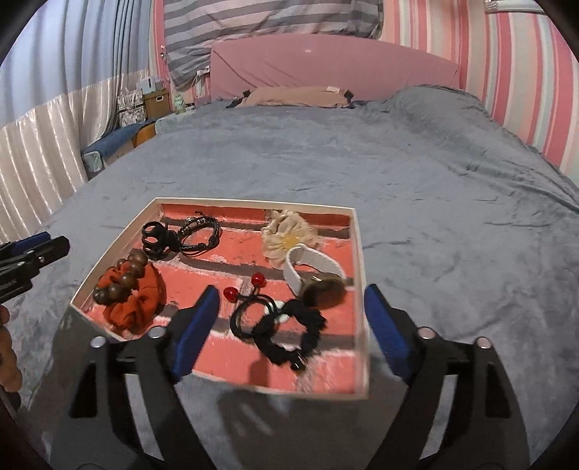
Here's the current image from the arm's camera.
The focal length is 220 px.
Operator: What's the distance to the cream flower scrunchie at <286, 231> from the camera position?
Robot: 27.2cm
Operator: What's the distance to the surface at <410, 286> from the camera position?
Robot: 23.5cm
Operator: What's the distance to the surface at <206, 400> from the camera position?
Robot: 14.1cm
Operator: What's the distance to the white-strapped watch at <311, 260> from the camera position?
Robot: 25.8cm
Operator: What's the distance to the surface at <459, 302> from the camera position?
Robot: 20.6cm
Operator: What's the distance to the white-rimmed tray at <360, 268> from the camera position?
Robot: 22.3cm
